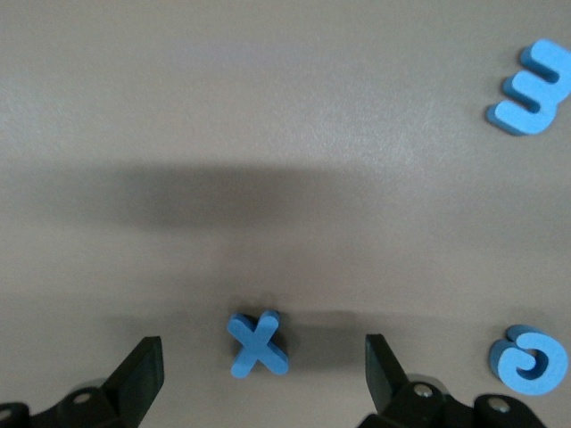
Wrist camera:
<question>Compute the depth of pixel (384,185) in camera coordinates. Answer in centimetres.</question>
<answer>about 16.1cm</answer>
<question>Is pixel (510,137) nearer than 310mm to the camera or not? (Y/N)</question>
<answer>Y</answer>
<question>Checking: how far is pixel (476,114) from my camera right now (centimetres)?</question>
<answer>about 15.5cm</answer>
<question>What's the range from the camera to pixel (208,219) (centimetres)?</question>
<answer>about 16.6cm</answer>
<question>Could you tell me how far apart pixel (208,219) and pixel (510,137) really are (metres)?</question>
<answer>about 0.145m</answer>
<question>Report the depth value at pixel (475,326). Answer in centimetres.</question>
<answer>about 16.9cm</answer>
